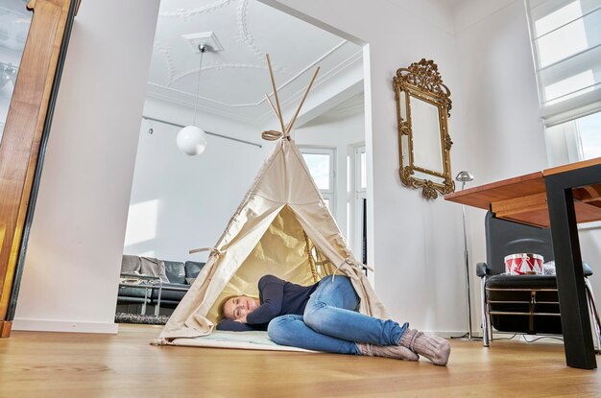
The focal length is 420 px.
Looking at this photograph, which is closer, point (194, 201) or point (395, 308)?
point (395, 308)

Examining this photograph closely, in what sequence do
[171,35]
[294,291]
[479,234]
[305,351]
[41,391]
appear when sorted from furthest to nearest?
[171,35], [479,234], [294,291], [305,351], [41,391]

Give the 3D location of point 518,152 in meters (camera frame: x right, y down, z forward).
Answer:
(1.78, -0.37, 3.45)

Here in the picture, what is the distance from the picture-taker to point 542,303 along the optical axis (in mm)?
2396

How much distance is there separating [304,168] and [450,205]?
65.9 inches

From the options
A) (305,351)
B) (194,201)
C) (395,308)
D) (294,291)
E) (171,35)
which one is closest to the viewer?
(305,351)

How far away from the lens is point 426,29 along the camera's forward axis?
3.96 metres

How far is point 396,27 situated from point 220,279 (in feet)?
9.27

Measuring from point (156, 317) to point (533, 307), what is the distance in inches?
112

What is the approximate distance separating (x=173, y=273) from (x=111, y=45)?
3392 millimetres

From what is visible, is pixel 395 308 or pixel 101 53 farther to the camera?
pixel 395 308

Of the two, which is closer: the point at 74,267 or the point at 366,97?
the point at 74,267

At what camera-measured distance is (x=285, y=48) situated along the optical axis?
15.2 ft

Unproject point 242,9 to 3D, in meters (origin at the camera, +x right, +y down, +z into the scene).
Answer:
(-0.56, -1.84, 4.09)

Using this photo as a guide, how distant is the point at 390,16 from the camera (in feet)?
12.2

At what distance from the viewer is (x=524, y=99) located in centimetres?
350

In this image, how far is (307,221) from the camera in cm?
233

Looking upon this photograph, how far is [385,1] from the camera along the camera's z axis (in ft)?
12.2

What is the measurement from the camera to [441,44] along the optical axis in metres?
4.05

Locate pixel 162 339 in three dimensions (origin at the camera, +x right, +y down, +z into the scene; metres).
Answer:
(-0.51, 0.52, 1.58)

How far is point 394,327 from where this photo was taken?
54.1 inches

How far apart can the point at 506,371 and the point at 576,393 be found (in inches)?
14.1

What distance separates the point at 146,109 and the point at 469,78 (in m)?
4.11
